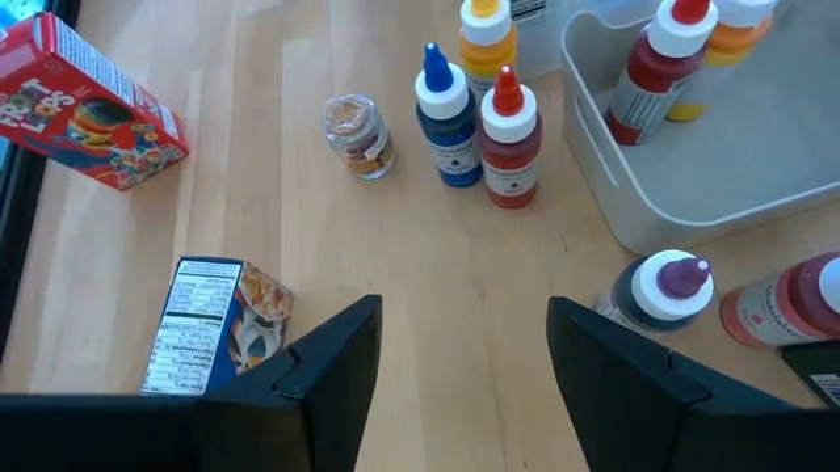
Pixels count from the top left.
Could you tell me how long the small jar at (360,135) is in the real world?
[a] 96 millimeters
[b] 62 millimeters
[b]
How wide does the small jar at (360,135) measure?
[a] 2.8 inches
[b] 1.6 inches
[b]
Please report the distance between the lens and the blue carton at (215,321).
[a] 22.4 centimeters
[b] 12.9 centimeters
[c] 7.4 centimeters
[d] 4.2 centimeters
[a]
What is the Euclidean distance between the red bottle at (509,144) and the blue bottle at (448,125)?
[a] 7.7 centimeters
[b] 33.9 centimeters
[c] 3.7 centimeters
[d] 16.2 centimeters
[c]
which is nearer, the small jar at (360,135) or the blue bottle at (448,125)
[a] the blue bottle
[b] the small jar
[a]
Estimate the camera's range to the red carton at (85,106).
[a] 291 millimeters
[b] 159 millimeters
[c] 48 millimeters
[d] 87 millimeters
[a]
